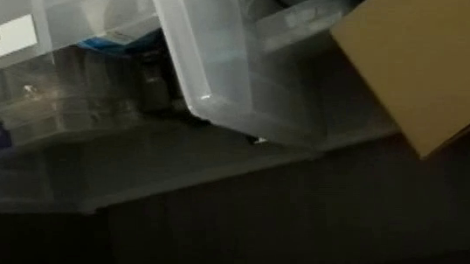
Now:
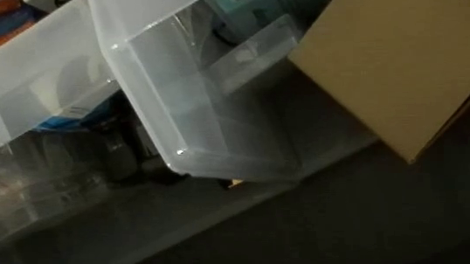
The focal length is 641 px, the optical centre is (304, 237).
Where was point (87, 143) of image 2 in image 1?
[128, 70]
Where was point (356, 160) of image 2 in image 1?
[380, 145]
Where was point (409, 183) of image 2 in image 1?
[427, 179]
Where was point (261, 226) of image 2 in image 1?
[278, 187]
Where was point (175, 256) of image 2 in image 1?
[190, 196]
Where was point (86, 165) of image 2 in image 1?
[122, 90]
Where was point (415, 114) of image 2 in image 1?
[438, 112]
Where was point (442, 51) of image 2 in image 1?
out of view
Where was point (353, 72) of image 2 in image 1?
[388, 59]
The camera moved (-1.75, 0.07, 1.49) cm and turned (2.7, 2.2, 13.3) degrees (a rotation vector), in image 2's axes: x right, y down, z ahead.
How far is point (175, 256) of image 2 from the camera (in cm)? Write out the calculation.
Same point in image 1: (190, 196)
Lens distortion: small
Without the rotation = (190, 196) rotated by (-2.7, -2.2, -13.3) degrees = (162, 256)
Disparity in x = 162 - 175 = -13 px
Pixels from centre = 162 - 304 = -142 px
Depth = (focal length * move right - pixels from centre * move ahead) / disparity = (641 * (-1.75) - (-142) * 1.49) / (-13) = (-1121.75 - (-211.58)) / (-13) = -910.17 / (-13) = 70.0 cm
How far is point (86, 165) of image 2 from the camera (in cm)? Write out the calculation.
Same point in image 1: (122, 90)
Lens distortion: small
Without the rotation = (122, 90) rotated by (-2.7, -2.2, -13.3) degrees = (71, 168)
Disparity in x = 71 - 86 = -15 px
Pixels from centre = 71 - 304 = -233 px
Depth = (focal length * move right - pixels from centre * move ahead) / disparity = (641 * (-1.75) - (-233) * 1.49) / (-15) = (-1121.75 - (-347.17)) / (-15) = -774.58 / (-15) = 51.6 cm
